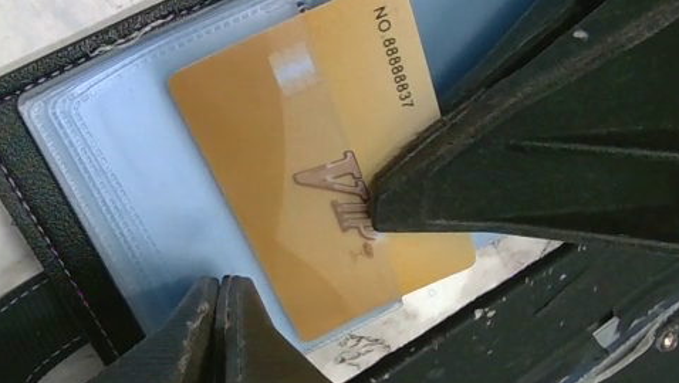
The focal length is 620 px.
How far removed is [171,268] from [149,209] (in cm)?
1.6

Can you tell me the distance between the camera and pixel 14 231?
12.2 cm

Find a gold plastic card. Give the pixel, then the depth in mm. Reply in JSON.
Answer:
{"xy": [301, 135], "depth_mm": 144}

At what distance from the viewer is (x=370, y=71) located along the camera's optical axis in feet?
0.477

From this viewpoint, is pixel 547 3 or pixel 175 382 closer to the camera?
pixel 175 382

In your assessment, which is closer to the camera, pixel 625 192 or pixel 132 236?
pixel 132 236

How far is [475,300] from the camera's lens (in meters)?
0.224

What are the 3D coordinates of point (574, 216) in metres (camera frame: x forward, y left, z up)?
(0.155, -0.055, -0.006)

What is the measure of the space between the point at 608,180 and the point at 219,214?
0.298ft

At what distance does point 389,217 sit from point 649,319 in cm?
19.8

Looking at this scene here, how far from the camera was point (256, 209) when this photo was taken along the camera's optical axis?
0.147 meters

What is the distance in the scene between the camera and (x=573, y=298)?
259 mm

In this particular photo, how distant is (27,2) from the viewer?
11.5 cm

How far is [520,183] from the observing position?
151mm

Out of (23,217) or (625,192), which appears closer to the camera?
(23,217)

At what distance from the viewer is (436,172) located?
147 millimetres

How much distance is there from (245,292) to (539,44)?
0.084m

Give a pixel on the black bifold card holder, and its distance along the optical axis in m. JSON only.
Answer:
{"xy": [102, 197], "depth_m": 0.125}

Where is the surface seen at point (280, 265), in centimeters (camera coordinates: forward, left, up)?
(15.5, 1.5, -1.9)
